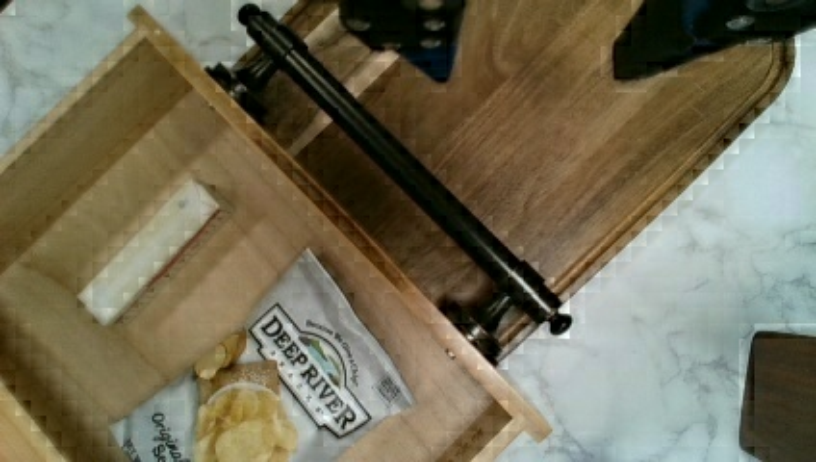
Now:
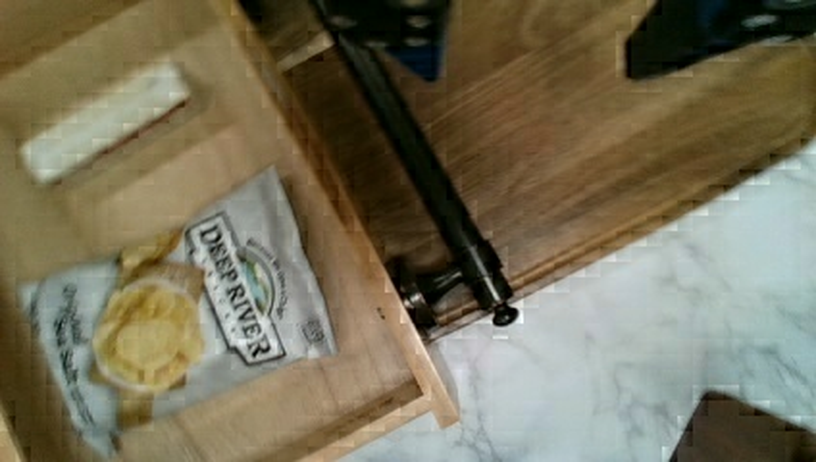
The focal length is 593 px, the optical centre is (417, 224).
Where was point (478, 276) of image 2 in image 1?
[525, 295]
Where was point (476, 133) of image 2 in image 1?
[480, 164]
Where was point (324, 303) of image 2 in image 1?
[390, 360]
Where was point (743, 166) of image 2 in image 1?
[730, 124]
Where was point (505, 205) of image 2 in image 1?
[525, 221]
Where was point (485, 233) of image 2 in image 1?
[517, 253]
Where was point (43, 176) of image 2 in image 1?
[106, 314]
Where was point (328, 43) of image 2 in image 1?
[328, 119]
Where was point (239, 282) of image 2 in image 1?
[310, 363]
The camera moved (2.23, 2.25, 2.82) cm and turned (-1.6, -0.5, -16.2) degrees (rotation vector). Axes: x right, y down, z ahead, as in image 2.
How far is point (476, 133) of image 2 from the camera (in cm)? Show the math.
Match in image 1: (480, 164)
Lens distortion: small
Corrected for the turn = (480, 164) rotated by (1.6, 0.5, 16.2) degrees = (502, 168)
Parallax in y = 168 - 133 = 35 px
Pixels from centre = 168 - 224 = -56 px
Depth = (focal length * move down - pixels from centre * move ahead) / parallax = (593 * 2.25 - (-56) * 2.82) / 35 = (1334.25 - (-157.92)) / 35 = 1492.17 / 35 = 42.6 cm
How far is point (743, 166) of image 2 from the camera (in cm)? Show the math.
Match in image 1: (730, 124)
Lens distortion: small
Corrected for the turn = (730, 124) rotated by (1.6, 0.5, 16.2) degrees = (755, 200)
Parallax in y = 200 - 166 = 34 px
Pixels from centre = 200 - 224 = -24 px
Depth = (focal length * move down - pixels from centre * move ahead) / parallax = (593 * 2.25 - (-24) * 2.82) / 34 = (1334.25 - (-67.68)) / 34 = 1401.93 / 34 = 41.2 cm
